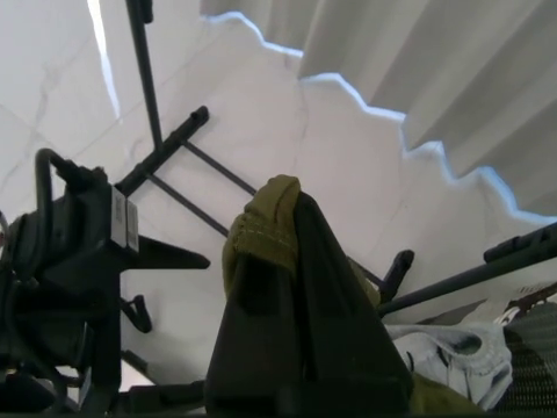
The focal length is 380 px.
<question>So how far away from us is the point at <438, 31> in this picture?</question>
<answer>98.2 centimetres</answer>
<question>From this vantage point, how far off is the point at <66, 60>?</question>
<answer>112.0 centimetres</answer>
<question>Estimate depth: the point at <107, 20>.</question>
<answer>121.0 centimetres</answer>
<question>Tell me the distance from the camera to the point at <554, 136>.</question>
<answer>101.0 centimetres</answer>
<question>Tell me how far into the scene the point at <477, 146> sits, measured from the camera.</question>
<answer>111.0 centimetres</answer>
